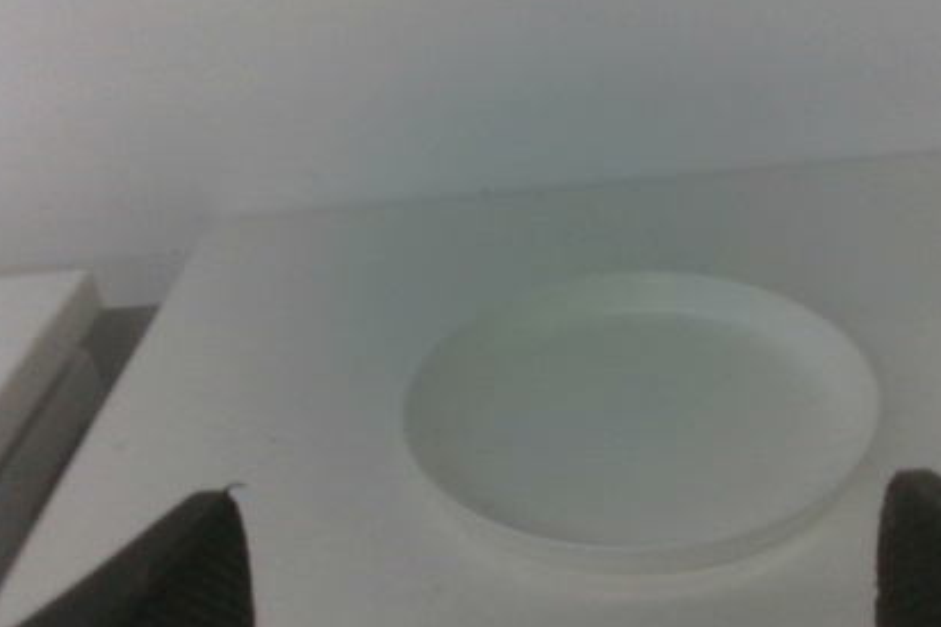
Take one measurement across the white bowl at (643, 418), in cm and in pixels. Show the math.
Real size ≈ 18.2 cm
Edge pixels: (406, 411), (878, 411)
Size in the image = 878 - 406 = 472 px
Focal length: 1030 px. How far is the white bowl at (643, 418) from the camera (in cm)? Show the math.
Distance from the camera = focal length · real size / size in the image = 1030 · 18.2 / 472 = 39.7 cm
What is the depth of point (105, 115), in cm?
60.4
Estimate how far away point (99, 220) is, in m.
0.638
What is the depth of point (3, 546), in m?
0.442
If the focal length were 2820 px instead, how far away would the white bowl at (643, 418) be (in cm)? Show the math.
Distance from the camera = focal length · real size / size in the image = 2820 · 18.2 / 472 = 108.7 cm
